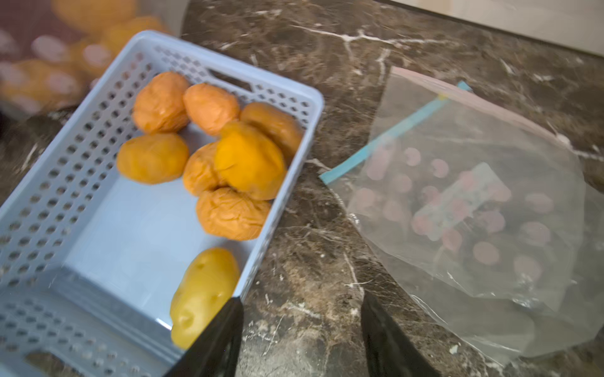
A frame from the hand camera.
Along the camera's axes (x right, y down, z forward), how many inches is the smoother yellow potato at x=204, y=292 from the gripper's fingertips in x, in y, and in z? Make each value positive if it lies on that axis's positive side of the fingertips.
(-3.8, 1.8, 4.5)
